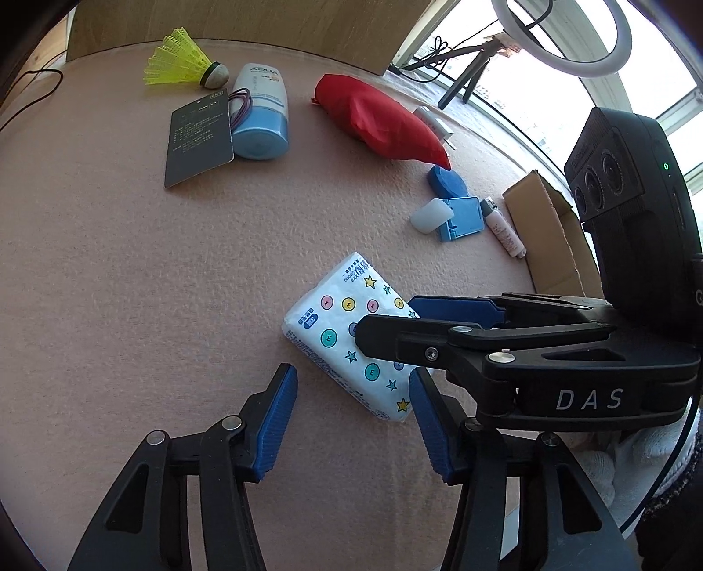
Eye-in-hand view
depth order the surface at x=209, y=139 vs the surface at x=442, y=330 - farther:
the surface at x=209, y=139
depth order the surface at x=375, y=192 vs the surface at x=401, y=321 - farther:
the surface at x=375, y=192
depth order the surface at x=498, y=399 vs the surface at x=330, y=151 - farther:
the surface at x=330, y=151
